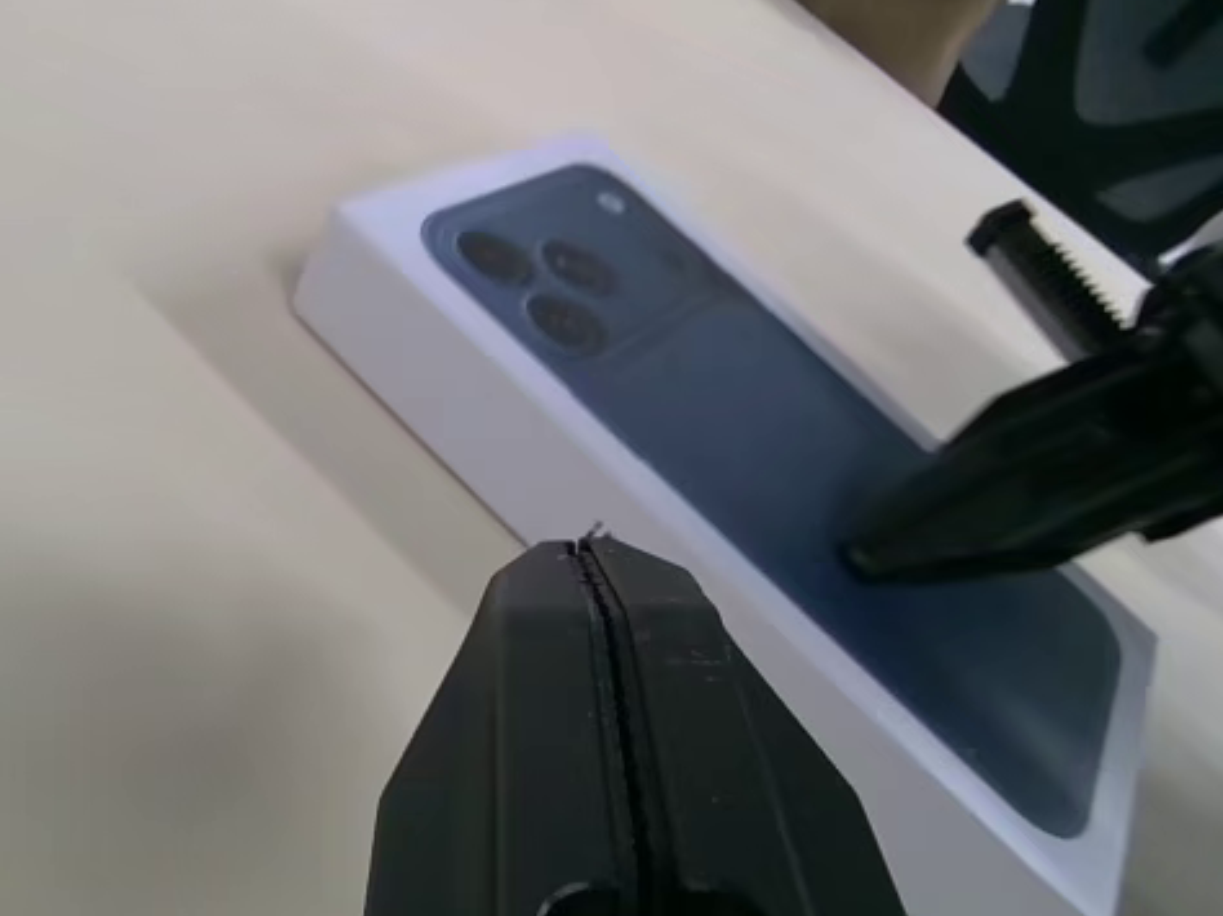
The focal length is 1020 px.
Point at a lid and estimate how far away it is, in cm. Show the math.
Location: (692, 375)
Edge pixels: (420, 181), (1123, 864)
Apparent span = √((1123 - 420)² + (864 - 181)²) = 980 px
Physical span ≈ 16.7 cm
Distance = focal length · physical span / apparent span = 1020 · 16.7 / 980 = 17.4 cm
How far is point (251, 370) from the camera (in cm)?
17.0
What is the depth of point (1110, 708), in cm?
18.8
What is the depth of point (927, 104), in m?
0.593
